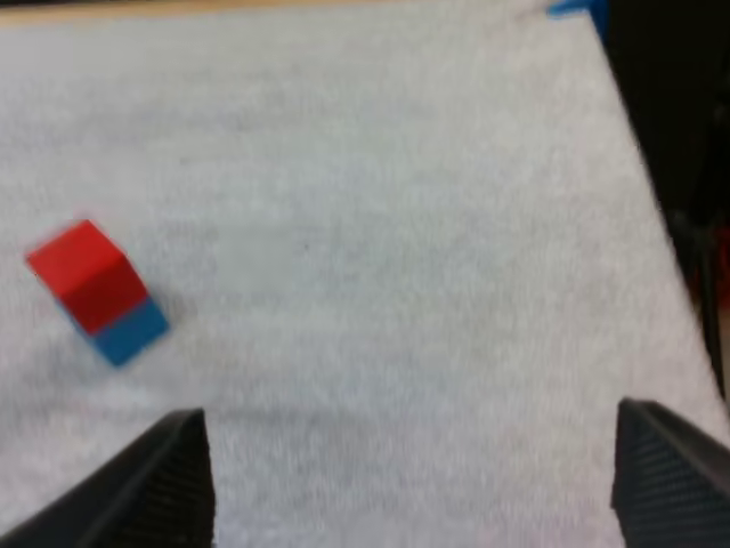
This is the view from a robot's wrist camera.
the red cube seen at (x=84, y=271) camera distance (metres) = 0.368
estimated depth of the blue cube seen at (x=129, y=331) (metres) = 0.406
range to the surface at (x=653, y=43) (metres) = 0.884
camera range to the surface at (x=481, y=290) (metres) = 0.432
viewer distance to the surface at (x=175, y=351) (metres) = 0.422
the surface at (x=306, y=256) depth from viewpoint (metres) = 0.469
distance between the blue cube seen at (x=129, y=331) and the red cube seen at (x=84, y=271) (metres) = 0.052
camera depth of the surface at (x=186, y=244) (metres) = 0.489
